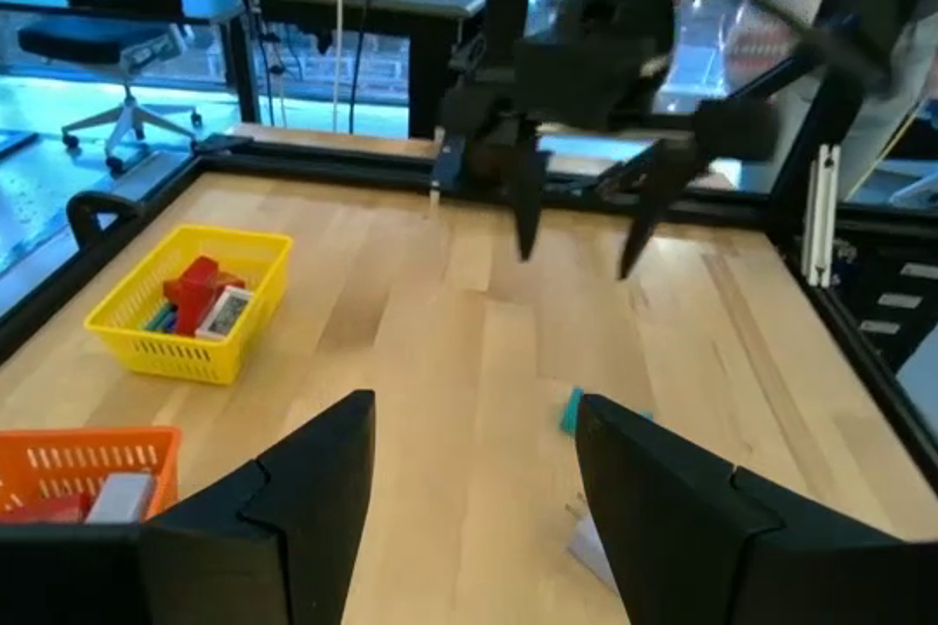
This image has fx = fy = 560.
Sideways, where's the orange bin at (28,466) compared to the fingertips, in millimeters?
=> Left: 250 mm.
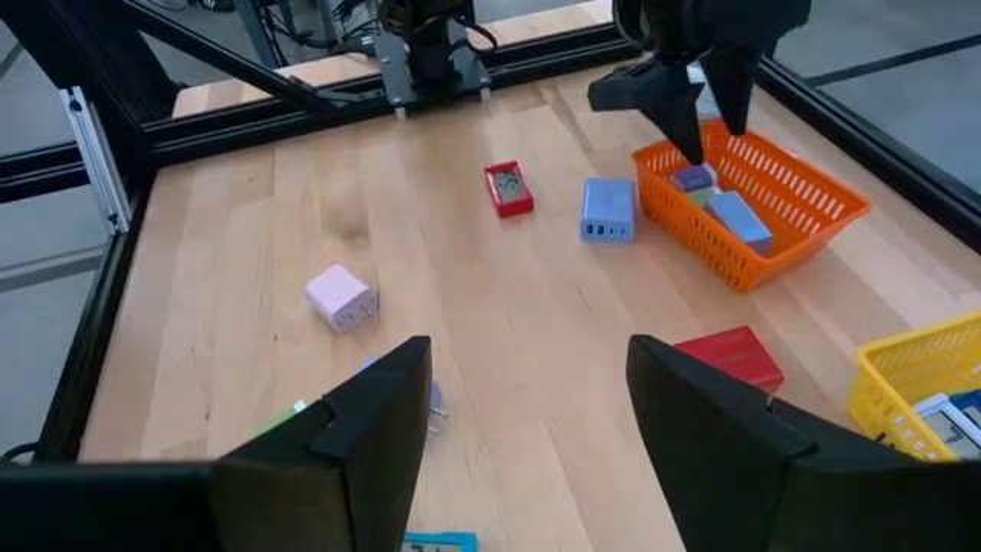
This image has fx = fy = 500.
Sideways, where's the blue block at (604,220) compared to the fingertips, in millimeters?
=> Right: 89 mm.
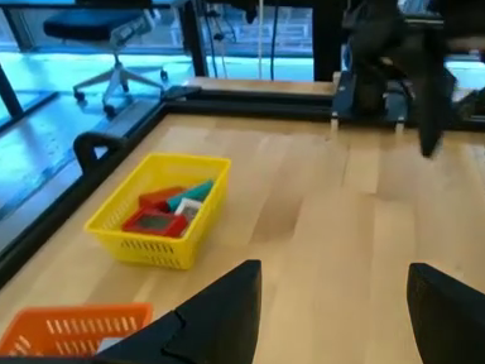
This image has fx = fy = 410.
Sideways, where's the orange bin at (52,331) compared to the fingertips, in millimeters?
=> Left: 218 mm.
